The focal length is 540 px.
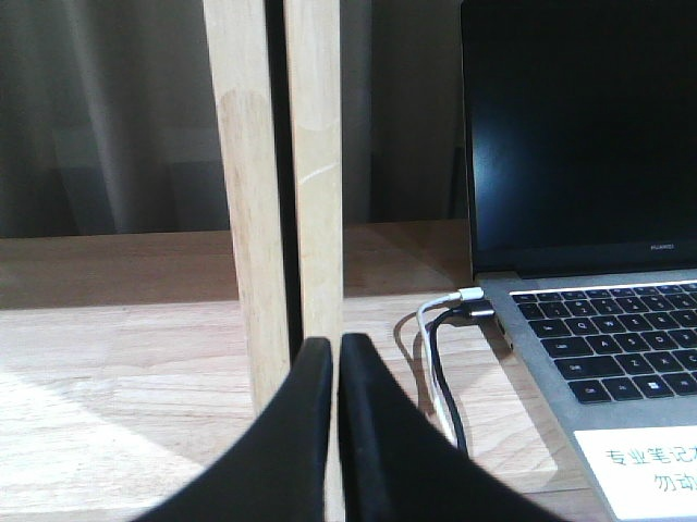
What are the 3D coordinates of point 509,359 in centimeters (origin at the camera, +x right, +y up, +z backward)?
(11.5, -8.0, -35.8)

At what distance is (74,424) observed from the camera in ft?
1.024

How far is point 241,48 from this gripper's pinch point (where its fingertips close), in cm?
9.5

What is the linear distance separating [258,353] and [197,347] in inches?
7.69

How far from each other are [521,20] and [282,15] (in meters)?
0.309

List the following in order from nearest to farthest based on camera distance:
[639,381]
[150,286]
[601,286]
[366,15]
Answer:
1. [639,381]
2. [601,286]
3. [150,286]
4. [366,15]

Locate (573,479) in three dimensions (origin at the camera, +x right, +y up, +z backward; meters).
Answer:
(0.121, -0.123, -0.278)

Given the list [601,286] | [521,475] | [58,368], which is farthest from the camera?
[601,286]

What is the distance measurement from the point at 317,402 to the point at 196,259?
0.410m

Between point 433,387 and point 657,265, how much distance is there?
23.7 cm

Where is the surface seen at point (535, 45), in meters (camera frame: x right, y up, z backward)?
(0.150, 0.146, -0.407)

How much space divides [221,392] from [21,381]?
0.428 ft

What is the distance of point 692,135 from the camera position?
0.428 metres

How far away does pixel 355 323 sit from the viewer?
0.395 meters

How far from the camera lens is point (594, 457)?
0.902ft

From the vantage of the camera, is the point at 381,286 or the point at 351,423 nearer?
the point at 351,423

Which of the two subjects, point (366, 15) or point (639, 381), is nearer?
point (639, 381)

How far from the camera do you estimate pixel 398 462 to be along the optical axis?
0.070 m

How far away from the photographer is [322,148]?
163 mm

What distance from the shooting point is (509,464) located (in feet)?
0.943

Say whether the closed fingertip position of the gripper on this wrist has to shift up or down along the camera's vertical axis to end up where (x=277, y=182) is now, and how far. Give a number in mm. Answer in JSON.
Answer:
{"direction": "up", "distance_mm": 48}

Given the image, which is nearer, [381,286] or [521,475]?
[521,475]

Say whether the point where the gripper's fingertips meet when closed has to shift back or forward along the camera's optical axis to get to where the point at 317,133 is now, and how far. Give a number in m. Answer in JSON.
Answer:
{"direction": "forward", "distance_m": 0.041}

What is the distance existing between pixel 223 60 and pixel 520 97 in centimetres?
31.8

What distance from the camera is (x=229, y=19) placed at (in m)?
0.151

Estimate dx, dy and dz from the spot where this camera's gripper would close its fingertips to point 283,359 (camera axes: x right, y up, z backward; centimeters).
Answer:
(-1.9, -1.3, -7.0)

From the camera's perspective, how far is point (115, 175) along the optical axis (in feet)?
1.986
